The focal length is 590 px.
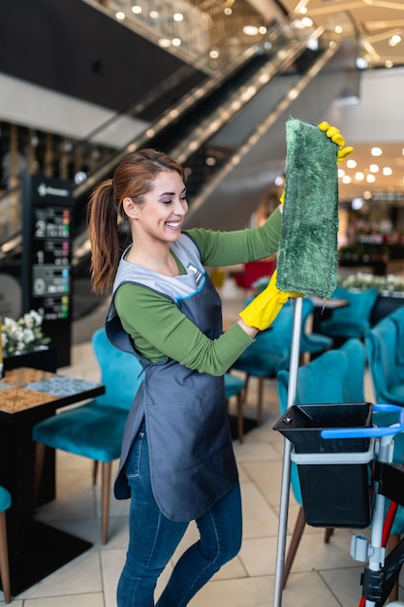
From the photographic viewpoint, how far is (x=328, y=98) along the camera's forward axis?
9.50 metres

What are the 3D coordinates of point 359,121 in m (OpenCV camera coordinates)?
(2.46, -2.83, 9.23)

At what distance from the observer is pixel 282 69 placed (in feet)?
32.1

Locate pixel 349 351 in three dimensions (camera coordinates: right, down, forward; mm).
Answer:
(721, 235, 2896)

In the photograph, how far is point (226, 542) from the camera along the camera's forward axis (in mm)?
1753

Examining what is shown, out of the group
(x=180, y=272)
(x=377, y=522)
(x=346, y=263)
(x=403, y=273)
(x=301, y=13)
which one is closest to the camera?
(x=377, y=522)

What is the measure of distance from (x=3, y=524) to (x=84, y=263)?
5422 millimetres

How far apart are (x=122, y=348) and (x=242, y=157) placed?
264 inches

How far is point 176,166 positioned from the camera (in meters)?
1.67

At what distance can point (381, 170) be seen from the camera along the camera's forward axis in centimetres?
1070

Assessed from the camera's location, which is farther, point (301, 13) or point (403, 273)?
point (403, 273)

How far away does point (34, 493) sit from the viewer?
9.79ft

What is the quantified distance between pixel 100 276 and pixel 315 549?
1.83m

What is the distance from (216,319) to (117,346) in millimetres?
289

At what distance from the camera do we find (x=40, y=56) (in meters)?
9.34

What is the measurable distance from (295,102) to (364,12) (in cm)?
582

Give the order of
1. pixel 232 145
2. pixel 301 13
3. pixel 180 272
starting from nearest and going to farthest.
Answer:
pixel 180 272 < pixel 301 13 < pixel 232 145

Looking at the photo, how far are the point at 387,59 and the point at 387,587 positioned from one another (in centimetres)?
427

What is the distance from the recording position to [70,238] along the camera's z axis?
20.3 ft

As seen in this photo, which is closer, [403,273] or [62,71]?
[62,71]

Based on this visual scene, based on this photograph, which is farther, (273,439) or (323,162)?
(273,439)

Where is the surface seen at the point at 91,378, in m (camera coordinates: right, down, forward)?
(-1.07, 0.72, 5.71)

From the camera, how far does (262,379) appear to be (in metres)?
4.60
